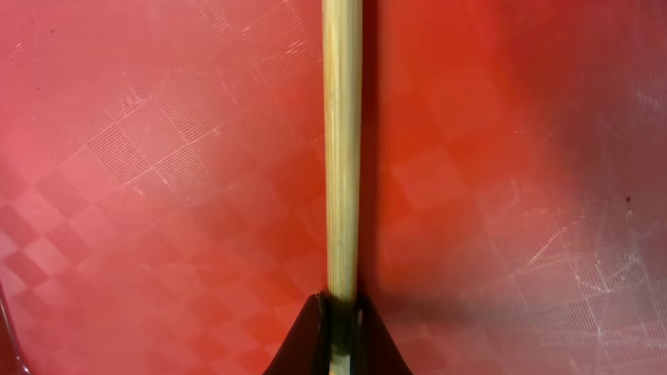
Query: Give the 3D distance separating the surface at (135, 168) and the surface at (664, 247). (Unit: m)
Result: 0.122 m
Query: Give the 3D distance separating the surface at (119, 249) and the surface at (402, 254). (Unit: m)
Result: 0.080 m
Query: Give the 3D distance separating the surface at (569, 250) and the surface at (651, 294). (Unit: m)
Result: 0.023 m
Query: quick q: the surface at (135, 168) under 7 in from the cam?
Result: yes
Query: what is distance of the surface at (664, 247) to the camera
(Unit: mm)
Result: 77 mm
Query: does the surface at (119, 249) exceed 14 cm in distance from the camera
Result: no
